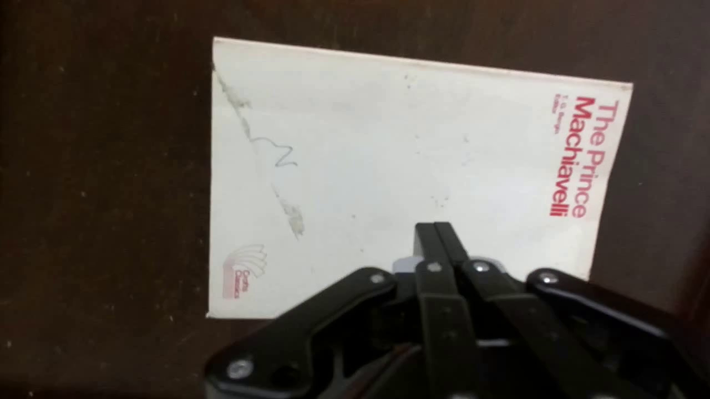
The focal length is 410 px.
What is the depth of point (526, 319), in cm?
9.5
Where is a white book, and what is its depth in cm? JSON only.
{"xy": [370, 144], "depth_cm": 18.7}
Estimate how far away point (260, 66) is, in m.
0.172
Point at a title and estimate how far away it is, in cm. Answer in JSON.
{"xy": [580, 161], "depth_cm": 20.3}
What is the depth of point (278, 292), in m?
0.198
